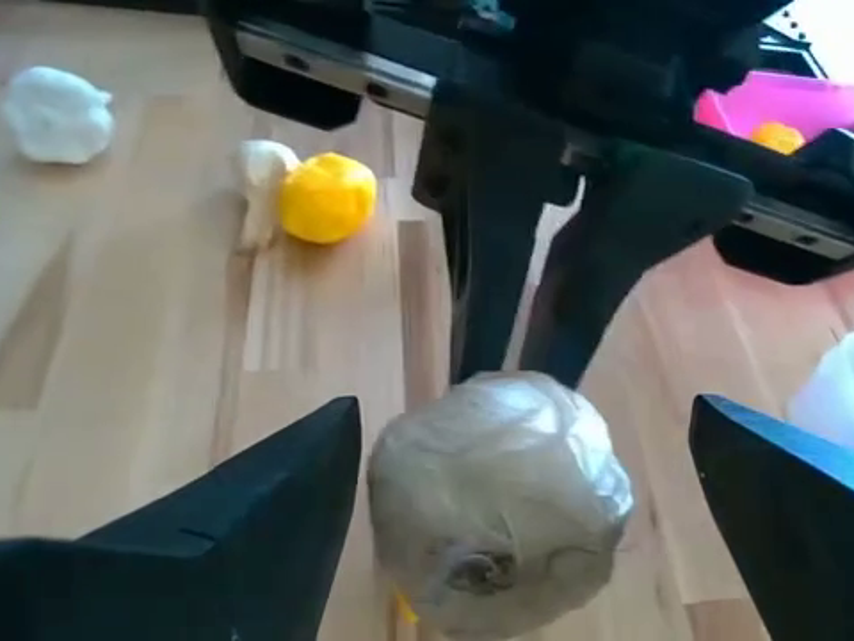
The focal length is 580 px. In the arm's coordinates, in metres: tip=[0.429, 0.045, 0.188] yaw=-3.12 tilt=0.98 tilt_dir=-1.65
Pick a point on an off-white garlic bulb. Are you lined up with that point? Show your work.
Off-white garlic bulb: at (500, 497)
Where the gripper would land if lowered straight down: (538, 420)
Gap right in the picture ~ -0.010 m
Gap up in the picture ~ -0.020 m
Picture right, in the arm's axes = (cos(yaw), sin(yaw)) = (cos(-3.12), sin(-3.12)) = (-1.000, -0.022)
Picture up, in the arm's axes = (-sin(yaw), cos(yaw)) = (0.022, -1.000)
Move = gap right * picture right + gap up * picture up = -0.010 * (-1.000, -0.022) + (-0.020) * (0.022, -1.000) = (0.010, 0.020) m
Target = tip + move = (0.429, 0.045) + (0.010, 0.020) = (0.439, 0.065) m
Distance to move = sqrt(0.010**2 + 0.020**2) = 0.022 m
Lined up (within 0.02 m)? 0.022 >= 0.02, so no
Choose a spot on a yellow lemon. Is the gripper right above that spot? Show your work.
Yellow lemon: at (326, 194)
Where the gripper would land if lowered straight down: (538, 420)
Gap right in the picture ~ -0.082 m
Gap up in the picture ~ 0.208 m
Picture right, in the arm's axes = (cos(yaw), sin(yaw)) = (cos(-3.12), sin(-3.12)) = (-1.000, -0.022)
Picture up, in the arm's axes = (-sin(yaw), cos(yaw)) = (0.022, -1.000)
Move = gap right * picture right + gap up * picture up = -0.082 * (-1.000, -0.022) + 0.208 * (0.022, -1.000) = (0.087, -0.206) m
Target = tip + move = (0.429, 0.045) + (0.087, -0.206) = (0.516, -0.161) m
Distance to move = sqrt(0.087**2 + (-0.206)**2) = 0.224 m
Lined up (within 0.02 m)? 0.224 >= 0.02, so no
